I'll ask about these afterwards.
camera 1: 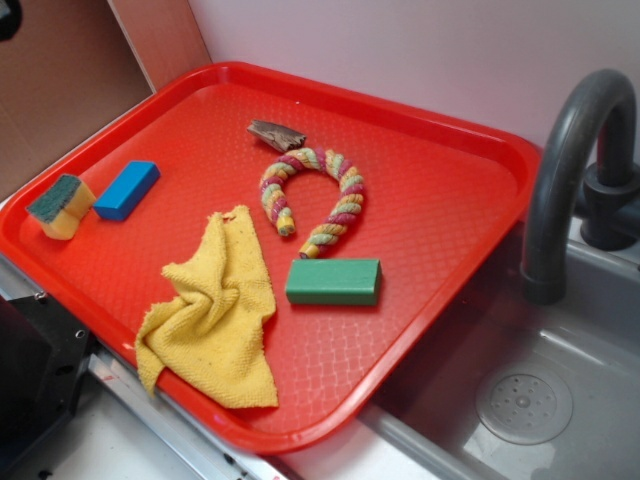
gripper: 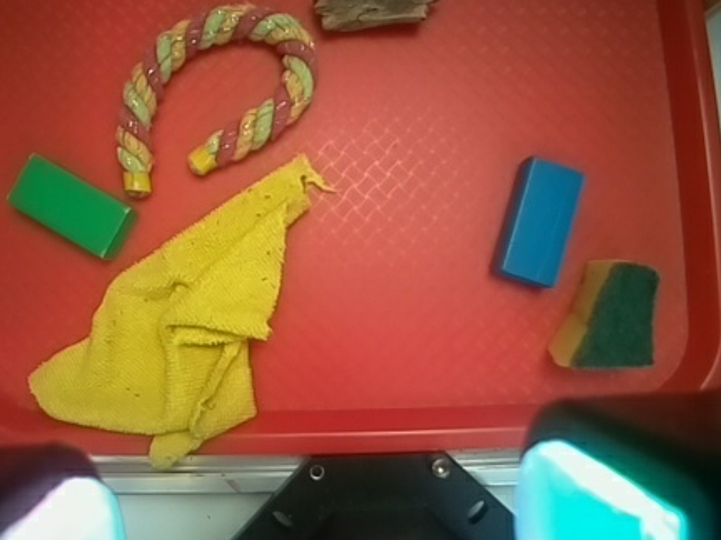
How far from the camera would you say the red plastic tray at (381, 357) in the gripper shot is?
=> 29.3 centimetres
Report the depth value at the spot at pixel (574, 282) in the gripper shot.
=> 30.5 centimetres
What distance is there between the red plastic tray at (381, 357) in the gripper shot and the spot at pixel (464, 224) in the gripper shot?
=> 8.5 centimetres
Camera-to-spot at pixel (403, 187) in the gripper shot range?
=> 30.0 centimetres
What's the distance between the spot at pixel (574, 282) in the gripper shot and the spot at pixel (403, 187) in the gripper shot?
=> 10.7 centimetres
